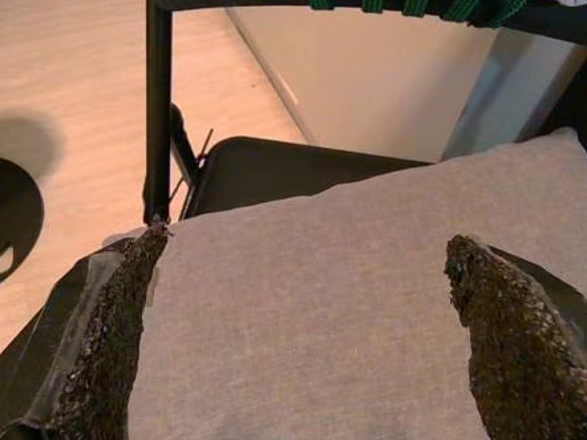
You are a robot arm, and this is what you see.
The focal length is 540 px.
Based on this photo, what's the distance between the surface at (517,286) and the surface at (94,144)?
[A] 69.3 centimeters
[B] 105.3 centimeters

B

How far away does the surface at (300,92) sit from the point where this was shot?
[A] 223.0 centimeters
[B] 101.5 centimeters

B

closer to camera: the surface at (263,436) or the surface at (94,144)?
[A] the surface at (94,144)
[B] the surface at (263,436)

B

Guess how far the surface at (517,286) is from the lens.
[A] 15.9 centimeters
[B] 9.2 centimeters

B

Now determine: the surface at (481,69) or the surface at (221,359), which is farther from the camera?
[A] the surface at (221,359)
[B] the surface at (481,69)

B

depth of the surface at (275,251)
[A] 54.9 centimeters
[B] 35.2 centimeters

B

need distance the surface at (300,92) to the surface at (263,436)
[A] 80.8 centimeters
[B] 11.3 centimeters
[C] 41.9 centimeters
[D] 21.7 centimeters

A

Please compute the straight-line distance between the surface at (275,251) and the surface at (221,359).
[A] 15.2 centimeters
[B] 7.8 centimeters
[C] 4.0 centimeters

B

